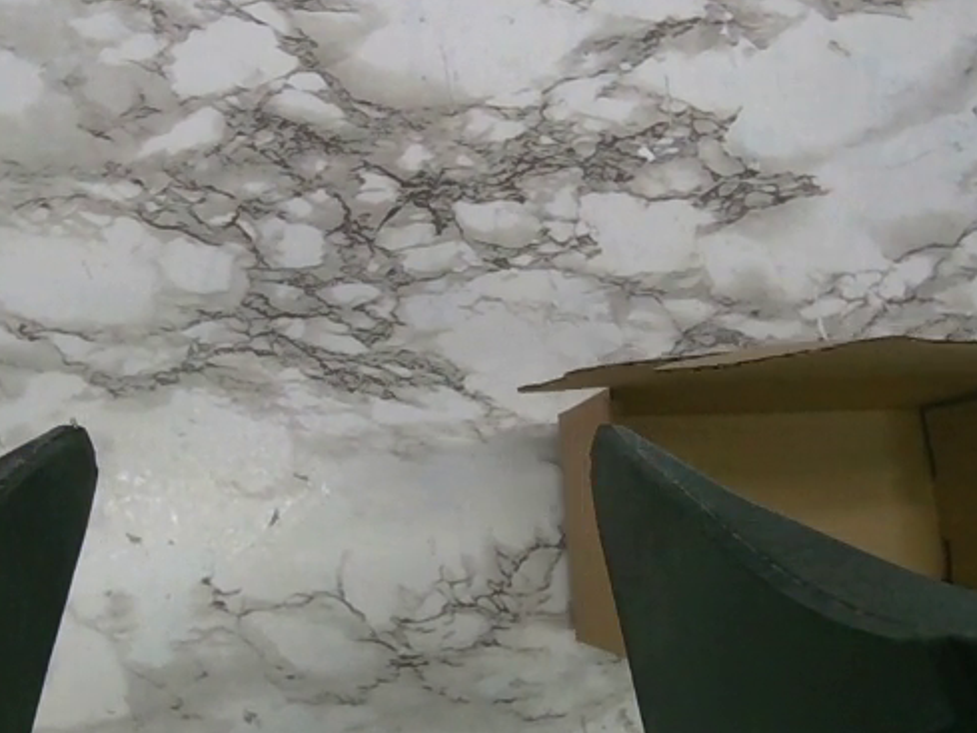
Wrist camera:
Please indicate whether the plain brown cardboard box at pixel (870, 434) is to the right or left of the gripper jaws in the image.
right
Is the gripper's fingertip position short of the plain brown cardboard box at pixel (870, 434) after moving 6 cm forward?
yes
